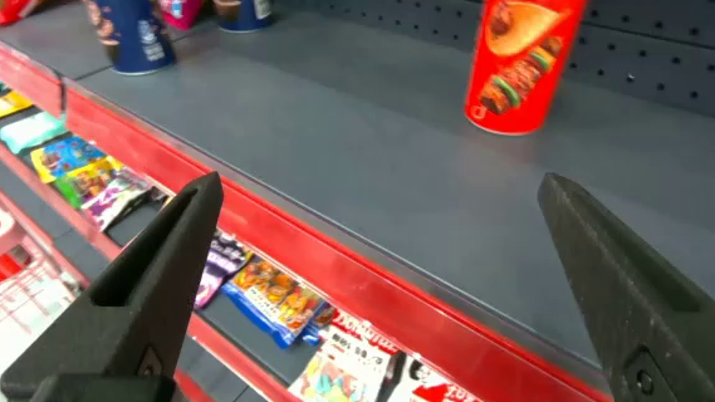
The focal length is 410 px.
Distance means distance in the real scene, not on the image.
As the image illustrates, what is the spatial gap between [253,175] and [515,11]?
21.2 centimetres

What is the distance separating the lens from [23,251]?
59.9 centimetres

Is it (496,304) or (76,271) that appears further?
(76,271)

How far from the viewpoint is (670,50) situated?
0.354m

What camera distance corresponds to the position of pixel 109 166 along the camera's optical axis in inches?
36.36

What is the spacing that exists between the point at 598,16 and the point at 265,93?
12.08 inches

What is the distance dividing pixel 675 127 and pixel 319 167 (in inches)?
11.87

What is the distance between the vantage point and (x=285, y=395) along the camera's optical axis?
0.603 meters

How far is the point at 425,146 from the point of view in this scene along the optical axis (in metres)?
0.327

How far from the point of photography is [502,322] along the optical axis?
0.701ft

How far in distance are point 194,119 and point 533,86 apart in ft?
0.902

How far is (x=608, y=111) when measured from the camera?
36.9 centimetres

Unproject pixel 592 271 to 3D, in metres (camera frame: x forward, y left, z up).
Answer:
(0.100, -0.057, -0.017)

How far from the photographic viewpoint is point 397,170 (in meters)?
0.305

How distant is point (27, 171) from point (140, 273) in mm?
1084

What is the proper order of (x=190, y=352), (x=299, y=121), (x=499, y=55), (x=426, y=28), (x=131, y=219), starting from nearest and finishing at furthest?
(x=499, y=55), (x=299, y=121), (x=426, y=28), (x=131, y=219), (x=190, y=352)

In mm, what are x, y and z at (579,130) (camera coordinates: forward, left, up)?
(347, -186, 59)

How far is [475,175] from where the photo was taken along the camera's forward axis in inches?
11.89

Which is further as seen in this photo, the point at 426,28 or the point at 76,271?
the point at 76,271

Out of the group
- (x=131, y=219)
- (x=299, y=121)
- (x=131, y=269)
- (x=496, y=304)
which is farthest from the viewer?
(x=131, y=219)

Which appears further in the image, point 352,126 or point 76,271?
point 76,271

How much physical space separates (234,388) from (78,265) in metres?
0.606

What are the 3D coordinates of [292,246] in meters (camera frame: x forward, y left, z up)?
(0.273, 0.043, -0.031)
